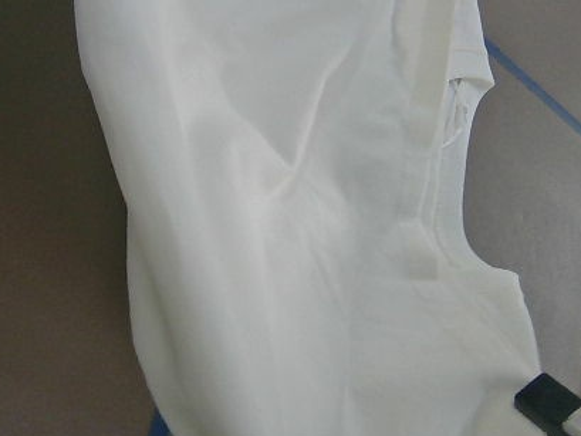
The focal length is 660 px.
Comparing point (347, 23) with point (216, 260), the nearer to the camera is point (216, 260).
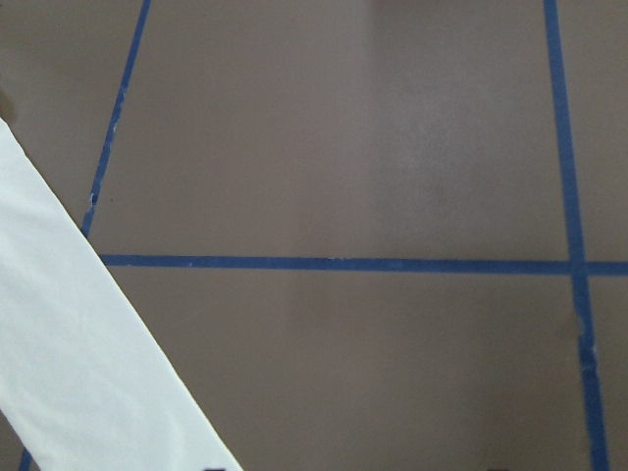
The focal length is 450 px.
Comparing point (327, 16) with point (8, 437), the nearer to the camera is point (8, 437).
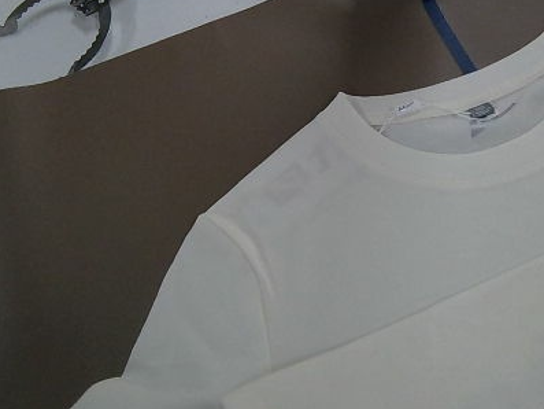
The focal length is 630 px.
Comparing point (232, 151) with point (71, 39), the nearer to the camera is point (232, 151).
